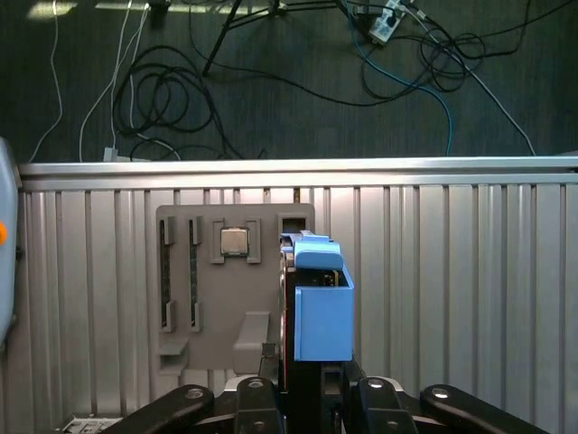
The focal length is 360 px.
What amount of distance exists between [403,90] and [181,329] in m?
1.196

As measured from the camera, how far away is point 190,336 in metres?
0.470

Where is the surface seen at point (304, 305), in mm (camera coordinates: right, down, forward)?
(5, 26, 112)

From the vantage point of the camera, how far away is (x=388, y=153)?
1.324 meters

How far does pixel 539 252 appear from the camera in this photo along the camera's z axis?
480mm

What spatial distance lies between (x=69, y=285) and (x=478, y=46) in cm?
149.2

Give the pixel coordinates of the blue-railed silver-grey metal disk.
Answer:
[323,311]

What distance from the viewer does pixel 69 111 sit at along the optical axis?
4.341ft

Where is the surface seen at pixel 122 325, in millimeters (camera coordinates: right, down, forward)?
(-226, 141, 480)

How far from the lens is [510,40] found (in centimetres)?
130.7

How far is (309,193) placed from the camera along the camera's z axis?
0.477 meters

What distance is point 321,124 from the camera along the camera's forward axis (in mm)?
1319

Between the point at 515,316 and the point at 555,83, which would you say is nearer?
the point at 515,316

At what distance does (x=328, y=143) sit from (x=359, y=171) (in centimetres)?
87.3

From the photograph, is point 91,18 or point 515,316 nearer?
point 515,316

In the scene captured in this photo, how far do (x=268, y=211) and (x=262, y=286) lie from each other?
0.323ft

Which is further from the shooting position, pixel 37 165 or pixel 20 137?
pixel 20 137

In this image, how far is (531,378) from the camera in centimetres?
48.2
